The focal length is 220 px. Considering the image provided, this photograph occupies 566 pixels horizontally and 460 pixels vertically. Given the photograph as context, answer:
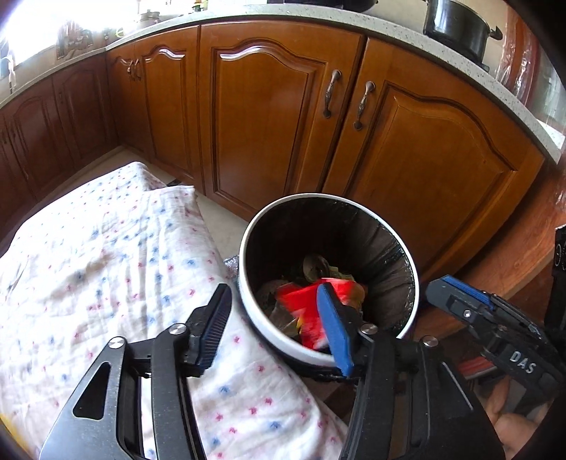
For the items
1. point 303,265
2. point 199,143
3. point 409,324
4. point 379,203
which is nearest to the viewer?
point 409,324

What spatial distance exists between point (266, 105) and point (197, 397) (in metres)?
0.549

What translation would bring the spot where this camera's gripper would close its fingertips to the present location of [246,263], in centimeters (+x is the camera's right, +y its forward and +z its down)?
(-2.2, 5.9, -0.8)

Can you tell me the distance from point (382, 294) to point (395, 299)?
0.096 feet

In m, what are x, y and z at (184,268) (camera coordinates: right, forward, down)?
(-0.087, 0.202, 0.035)

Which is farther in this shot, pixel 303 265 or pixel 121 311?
pixel 303 265

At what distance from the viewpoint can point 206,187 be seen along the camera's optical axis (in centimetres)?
82.3

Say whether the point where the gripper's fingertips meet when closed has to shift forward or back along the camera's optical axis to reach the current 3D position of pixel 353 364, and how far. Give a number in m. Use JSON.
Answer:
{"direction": "back", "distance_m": 0.070}

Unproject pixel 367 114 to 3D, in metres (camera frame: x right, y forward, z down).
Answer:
(0.185, 0.352, -0.230)

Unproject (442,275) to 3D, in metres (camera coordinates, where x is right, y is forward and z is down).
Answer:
(0.459, 0.451, 0.115)

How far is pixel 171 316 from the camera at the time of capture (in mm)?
171

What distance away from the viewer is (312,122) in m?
0.429

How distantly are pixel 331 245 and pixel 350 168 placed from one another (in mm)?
234

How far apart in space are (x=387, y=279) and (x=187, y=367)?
0.844 feet

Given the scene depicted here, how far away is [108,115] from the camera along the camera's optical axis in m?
0.892

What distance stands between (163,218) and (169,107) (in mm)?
652

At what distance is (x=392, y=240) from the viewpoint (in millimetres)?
241

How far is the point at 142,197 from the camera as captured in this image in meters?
0.256

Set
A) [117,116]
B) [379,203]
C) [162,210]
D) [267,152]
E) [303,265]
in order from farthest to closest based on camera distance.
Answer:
[117,116], [267,152], [379,203], [303,265], [162,210]

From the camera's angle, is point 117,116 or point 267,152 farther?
point 117,116

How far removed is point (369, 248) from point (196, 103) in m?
0.634

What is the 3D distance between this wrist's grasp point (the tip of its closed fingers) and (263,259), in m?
0.124

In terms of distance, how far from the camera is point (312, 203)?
26.5cm

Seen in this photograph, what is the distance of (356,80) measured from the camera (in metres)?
0.320

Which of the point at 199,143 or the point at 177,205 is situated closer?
the point at 177,205

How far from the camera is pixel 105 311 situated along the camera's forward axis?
0.518ft

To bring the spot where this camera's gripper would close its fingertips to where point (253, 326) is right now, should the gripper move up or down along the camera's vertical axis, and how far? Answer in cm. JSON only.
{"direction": "down", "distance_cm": 4.7}
